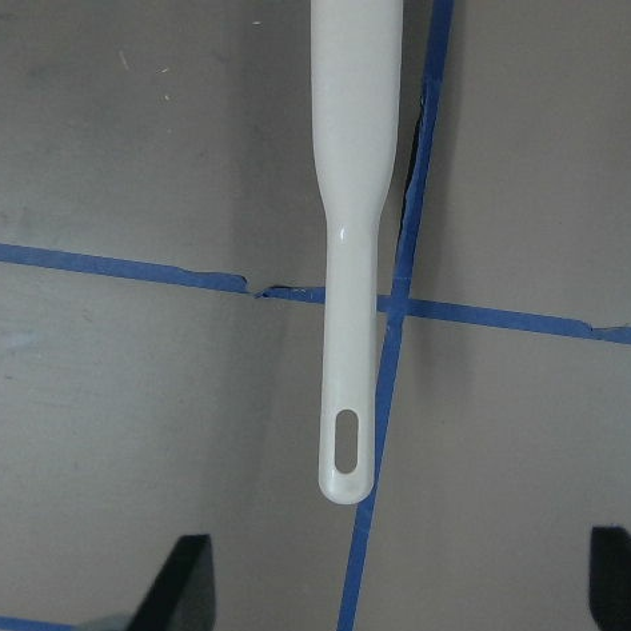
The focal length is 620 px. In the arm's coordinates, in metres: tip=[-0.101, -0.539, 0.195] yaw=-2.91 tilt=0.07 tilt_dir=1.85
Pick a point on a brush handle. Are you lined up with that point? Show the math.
Brush handle: at (355, 34)
Where the gripper would land: (379, 410)
Offset right in the image ≈ -0.007 m
Offset up in the image ≈ 0.159 m
Image right, in the arm's axes = (cos(yaw), sin(yaw)) = (cos(-2.91), sin(-2.91)) = (-0.973, -0.230)
Image up, in the arm's axes = (-sin(yaw), cos(yaw)) = (0.230, -0.973)
Move = offset right × image right + offset up × image up = -0.007 × (-0.973, -0.230) + 0.159 × (0.230, -0.973) = (0.043, -0.153) m
Goal = tip + move = (-0.101, -0.539) + (0.043, -0.153) = (-0.058, -0.692) m
Length of the move = √(0.043² + (-0.153)²) = 0.159 m
Lined up (within 0.02 m)? 0.159 ≥ 0.02, so no
